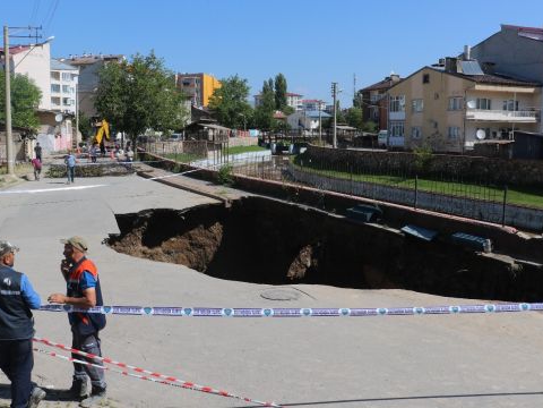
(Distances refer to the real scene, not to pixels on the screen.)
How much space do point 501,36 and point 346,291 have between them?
49.5 metres

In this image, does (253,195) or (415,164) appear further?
(415,164)

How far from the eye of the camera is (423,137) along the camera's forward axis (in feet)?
179

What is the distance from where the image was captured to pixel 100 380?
5.36 metres

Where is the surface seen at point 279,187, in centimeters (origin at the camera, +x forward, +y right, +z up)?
(2185, 30, 58)

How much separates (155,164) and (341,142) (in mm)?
34981

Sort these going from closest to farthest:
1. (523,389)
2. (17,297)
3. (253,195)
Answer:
(17,297), (523,389), (253,195)

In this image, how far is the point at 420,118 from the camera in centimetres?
5525

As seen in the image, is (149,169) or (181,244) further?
(149,169)

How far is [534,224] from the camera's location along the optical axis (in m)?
17.6

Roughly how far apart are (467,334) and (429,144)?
43280mm

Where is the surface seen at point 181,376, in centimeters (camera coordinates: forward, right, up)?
(631, -93, -178)

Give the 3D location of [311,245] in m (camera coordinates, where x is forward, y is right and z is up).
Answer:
(19.58, 1.27, -1.31)

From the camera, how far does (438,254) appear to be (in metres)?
15.2

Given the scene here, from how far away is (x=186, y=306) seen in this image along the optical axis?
913 cm

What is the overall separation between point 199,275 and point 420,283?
21.3 ft

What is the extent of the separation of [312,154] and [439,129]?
13993mm

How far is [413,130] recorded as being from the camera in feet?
184

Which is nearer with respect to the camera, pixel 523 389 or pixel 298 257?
pixel 523 389

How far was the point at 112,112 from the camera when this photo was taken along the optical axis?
3977 cm

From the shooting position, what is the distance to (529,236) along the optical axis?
1380cm

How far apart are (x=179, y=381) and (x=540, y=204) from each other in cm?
2215

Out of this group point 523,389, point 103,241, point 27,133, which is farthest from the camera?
point 27,133
